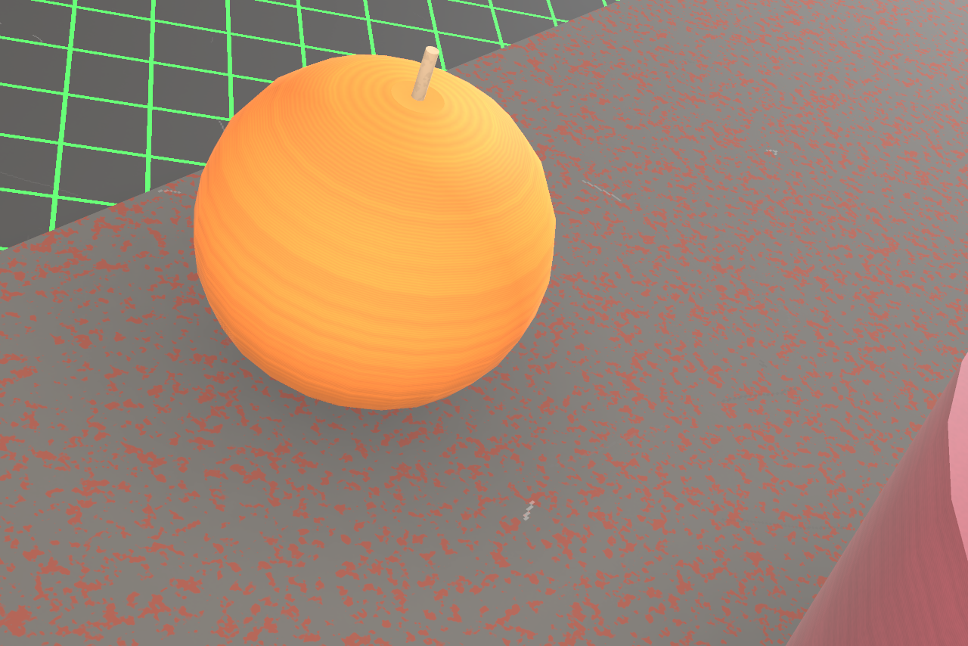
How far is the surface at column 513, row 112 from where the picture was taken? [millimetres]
411
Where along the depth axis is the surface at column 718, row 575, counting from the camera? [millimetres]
305
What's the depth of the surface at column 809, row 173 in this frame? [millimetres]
432
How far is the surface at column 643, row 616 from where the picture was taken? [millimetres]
291
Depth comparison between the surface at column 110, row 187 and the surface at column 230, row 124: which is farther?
surface at column 110, row 187
